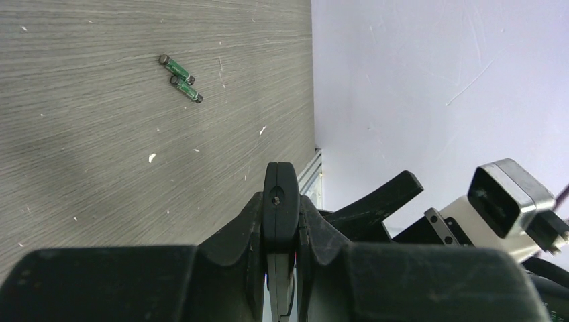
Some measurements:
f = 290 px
distance from the remote @ x=280, y=182 to the point at x=154, y=222: 228 millimeters
direct distance the point at x=425, y=132–the point at x=468, y=95: 117 millimeters
closest between the point at x=280, y=183 and the point at x=468, y=95: the point at x=280, y=183
